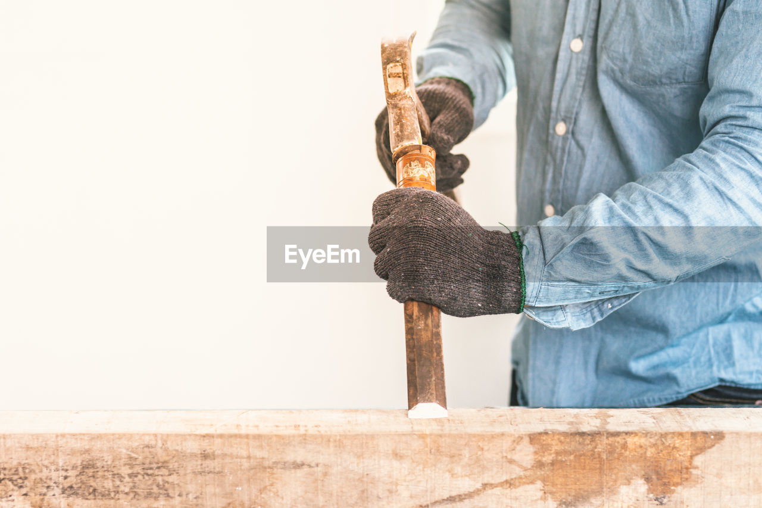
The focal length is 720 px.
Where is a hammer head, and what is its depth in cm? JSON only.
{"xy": [402, 96], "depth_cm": 68.4}
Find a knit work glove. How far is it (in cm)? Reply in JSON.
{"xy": [444, 255], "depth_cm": 60.7}
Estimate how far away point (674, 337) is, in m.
0.748
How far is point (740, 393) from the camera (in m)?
0.737
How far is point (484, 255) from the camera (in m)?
0.623
